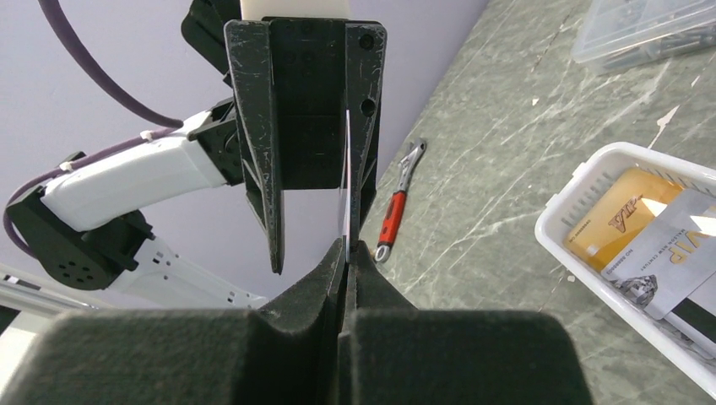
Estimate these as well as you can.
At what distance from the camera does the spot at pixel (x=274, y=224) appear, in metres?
0.170

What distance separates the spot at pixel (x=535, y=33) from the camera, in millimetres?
558

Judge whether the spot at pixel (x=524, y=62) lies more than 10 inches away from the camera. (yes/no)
Yes

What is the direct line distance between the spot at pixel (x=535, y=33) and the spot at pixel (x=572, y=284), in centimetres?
41.5

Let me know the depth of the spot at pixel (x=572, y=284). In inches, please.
12.7

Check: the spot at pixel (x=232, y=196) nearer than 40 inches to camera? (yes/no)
Yes

